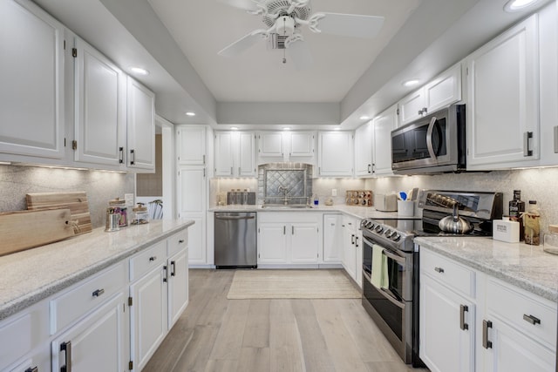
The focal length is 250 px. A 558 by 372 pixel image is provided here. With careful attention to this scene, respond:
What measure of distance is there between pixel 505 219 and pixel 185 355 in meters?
2.53

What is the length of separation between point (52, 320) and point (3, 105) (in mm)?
965

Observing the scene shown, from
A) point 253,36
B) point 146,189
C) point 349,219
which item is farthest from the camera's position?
point 146,189

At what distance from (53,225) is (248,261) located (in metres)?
2.78

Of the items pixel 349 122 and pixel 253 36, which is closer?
pixel 253 36

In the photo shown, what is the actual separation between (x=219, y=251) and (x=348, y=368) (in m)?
2.59

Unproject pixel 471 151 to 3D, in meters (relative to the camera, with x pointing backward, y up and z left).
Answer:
(-1.81, 0.25, -1.37)

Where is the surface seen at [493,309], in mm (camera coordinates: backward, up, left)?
(-1216, -591, -1026)

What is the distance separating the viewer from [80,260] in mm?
1240

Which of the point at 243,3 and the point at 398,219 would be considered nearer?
the point at 243,3

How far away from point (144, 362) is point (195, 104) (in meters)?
2.52

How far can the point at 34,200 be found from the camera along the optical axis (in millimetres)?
1532

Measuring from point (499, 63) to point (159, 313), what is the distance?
284cm

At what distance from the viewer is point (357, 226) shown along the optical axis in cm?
320

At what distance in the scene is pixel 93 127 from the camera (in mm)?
1699

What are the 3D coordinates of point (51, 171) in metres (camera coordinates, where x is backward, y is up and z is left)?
(-1.71, 0.10, 1.53)

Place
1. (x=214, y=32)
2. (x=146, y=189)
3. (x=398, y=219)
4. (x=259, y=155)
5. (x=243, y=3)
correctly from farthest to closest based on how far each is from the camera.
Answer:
(x=146, y=189) > (x=259, y=155) > (x=398, y=219) > (x=214, y=32) > (x=243, y=3)

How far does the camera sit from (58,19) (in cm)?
143

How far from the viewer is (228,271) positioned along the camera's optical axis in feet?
12.9

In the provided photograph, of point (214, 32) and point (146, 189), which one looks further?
point (146, 189)

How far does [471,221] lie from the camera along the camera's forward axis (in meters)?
2.01

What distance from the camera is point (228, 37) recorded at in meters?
2.26

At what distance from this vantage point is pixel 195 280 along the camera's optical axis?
3.55 meters
